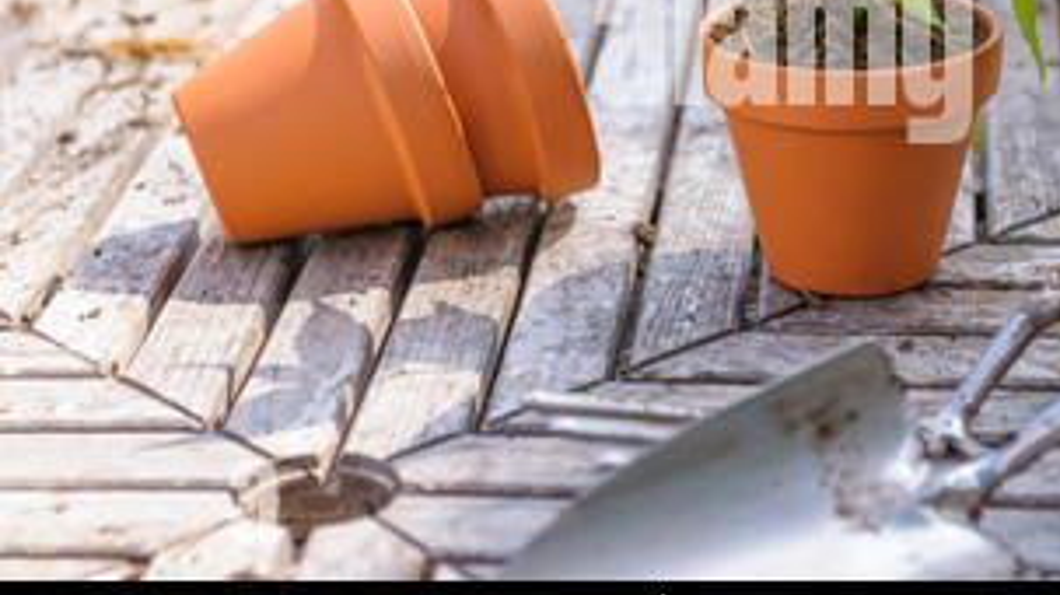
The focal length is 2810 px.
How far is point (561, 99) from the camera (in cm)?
82.1
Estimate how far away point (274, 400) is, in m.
0.73
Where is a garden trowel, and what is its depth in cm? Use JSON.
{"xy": [918, 505], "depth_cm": 67.3}
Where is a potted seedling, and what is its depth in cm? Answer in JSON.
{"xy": [893, 36], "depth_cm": 78.0}
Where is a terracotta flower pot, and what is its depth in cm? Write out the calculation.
Pixel: (851, 159)
Edges: (739, 162), (967, 155)
Span in the image = √((967 − 739)² + (162 − 155)²) = 228 px
Actual span ≈ 6.3 cm
Distance = focal length × actual span / span in the image = 2810 × 6.3 / 228 = 77.6 cm
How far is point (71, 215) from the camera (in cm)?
84.6
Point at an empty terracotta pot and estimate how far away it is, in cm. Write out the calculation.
Pixel: (330, 117)
Edges: (197, 162), (439, 75)
Span in the image = √((439 − 197)² + (162 − 75)²) = 257 px
Actual span ≈ 7.5 cm
Distance = focal length × actual span / span in the image = 2810 × 7.5 / 257 = 82.0 cm
